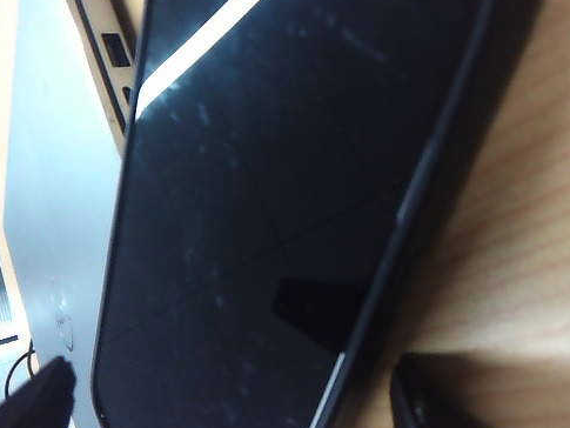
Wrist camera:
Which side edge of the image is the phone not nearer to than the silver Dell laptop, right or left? left
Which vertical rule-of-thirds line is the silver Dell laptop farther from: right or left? right
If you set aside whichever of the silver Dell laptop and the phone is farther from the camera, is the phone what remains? yes
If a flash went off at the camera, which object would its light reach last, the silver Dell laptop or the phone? the silver Dell laptop
